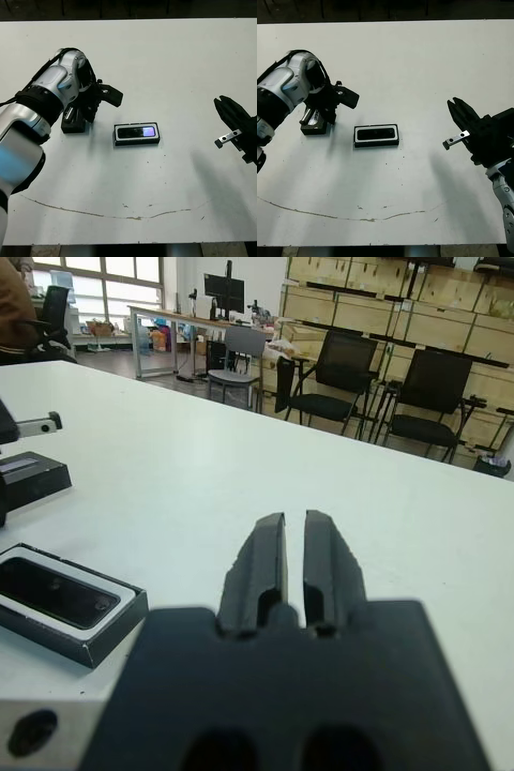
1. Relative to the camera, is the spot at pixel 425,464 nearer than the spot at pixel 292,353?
yep
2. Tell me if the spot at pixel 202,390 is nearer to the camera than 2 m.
nope
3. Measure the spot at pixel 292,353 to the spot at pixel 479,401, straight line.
approx. 1.53 m
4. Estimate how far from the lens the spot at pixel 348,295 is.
approx. 2.73 m
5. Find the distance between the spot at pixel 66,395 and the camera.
approx. 0.66 m
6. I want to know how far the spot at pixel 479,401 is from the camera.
approx. 2.24 m
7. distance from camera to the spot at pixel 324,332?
approx. 2.88 m
